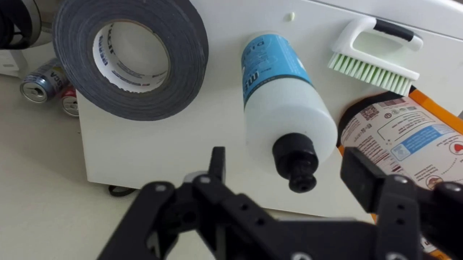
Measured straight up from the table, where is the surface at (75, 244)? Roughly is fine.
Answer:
87 mm
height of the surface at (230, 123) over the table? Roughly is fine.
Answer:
0 mm
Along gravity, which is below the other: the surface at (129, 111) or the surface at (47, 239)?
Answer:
the surface at (129, 111)
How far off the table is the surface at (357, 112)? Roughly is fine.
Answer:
21 mm
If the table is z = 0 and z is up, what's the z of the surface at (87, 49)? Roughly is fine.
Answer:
46 mm
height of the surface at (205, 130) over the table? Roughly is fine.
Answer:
0 mm
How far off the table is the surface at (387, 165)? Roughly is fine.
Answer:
94 mm
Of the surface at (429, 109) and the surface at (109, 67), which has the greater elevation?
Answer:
the surface at (429, 109)
